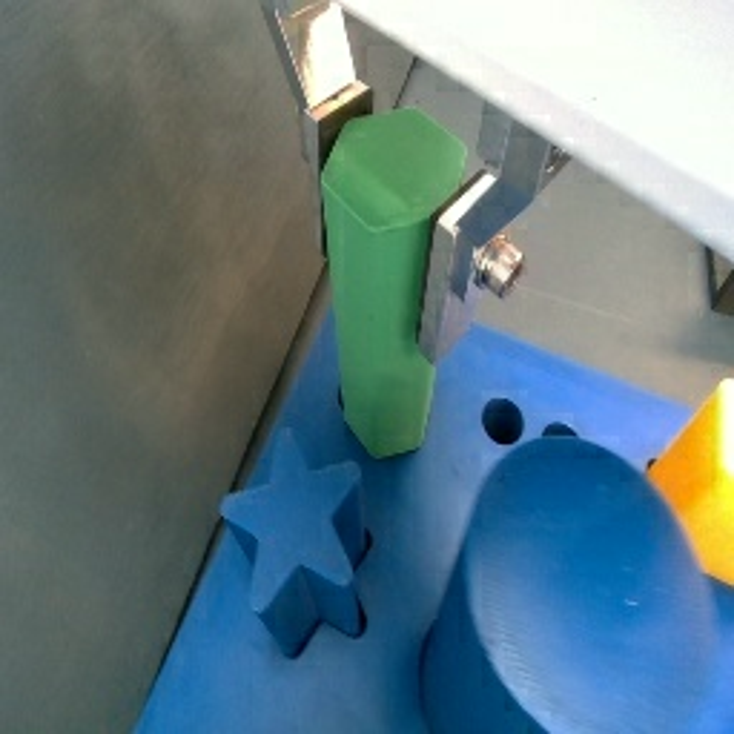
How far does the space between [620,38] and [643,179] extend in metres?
0.016

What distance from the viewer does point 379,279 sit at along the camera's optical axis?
0.416 feet

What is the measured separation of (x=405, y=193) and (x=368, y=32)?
1.027 ft

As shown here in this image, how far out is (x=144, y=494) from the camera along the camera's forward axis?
0.683ft

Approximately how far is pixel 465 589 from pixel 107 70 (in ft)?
0.815

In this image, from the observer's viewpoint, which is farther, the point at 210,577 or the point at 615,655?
the point at 210,577

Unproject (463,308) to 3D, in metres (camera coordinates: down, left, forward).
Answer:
(-0.013, -0.030, 0.127)

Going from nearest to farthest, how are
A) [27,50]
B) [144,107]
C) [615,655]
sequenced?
[615,655] → [27,50] → [144,107]

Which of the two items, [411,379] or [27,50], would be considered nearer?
[411,379]

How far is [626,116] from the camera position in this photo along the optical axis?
6.5 cm

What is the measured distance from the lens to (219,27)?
27.3 centimetres

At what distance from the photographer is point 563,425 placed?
0.662ft

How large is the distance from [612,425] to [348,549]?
0.419 ft

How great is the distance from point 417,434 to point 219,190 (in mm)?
159

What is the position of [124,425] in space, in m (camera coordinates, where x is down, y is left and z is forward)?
(0.019, 0.108, 0.206)

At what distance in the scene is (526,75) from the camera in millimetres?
71

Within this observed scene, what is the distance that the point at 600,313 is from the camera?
29.2 centimetres

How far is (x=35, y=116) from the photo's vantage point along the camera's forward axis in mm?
197

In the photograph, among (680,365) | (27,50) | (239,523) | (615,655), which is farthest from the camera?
(680,365)

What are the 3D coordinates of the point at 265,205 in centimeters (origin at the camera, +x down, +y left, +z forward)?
(-7.7, 5.8, 27.9)

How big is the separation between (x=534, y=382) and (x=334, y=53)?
0.467 feet

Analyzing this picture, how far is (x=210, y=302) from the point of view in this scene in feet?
0.804

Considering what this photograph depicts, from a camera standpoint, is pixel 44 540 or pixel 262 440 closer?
pixel 44 540
